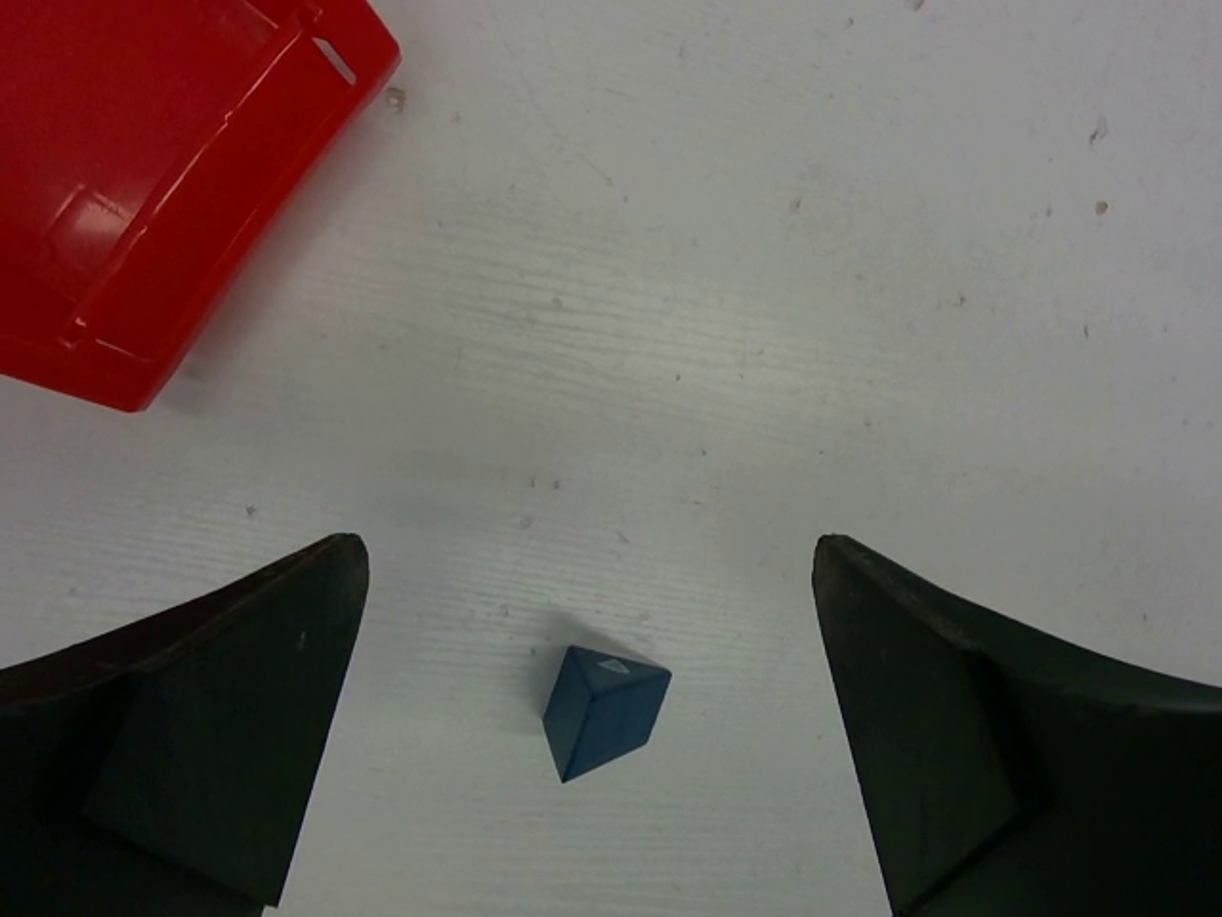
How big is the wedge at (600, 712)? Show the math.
Physical span ~ 4.3 cm
Opposite edges: (578, 776), (621, 657)
Apparent span = sqrt((621 - 578)**2 + (776 - 657)**2) = 127 px
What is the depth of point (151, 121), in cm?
20.3
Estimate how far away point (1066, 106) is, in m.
0.273
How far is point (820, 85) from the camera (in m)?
0.249
